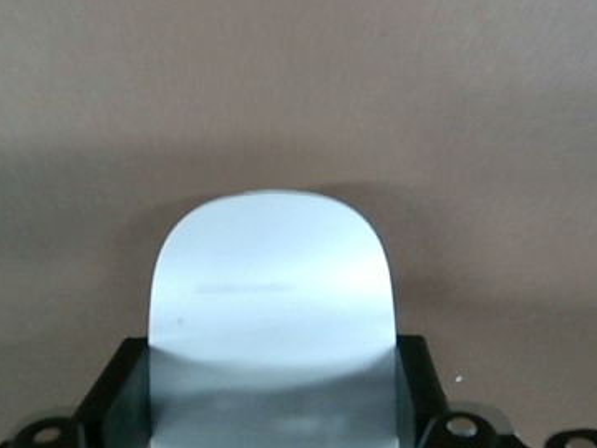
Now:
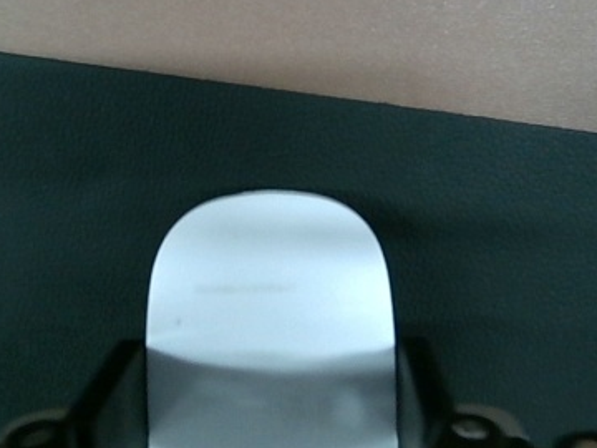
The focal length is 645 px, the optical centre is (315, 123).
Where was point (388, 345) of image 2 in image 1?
moved
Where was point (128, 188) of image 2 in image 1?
out of view
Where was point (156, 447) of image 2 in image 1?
moved
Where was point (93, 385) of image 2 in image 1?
on the gripper
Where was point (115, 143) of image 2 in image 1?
out of view
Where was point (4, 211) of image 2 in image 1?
out of view
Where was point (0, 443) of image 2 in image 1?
on the gripper
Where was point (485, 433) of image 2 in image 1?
on the gripper
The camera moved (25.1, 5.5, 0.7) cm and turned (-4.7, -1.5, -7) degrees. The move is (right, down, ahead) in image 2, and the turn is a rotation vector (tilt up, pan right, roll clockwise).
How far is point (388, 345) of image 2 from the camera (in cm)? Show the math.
Same point in image 1: it moved, so can't triangulate
Depth ≈ 15.6 cm
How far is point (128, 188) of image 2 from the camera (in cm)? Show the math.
Same point in image 1: out of view, so can't triangulate
Depth ≈ 16.7 cm
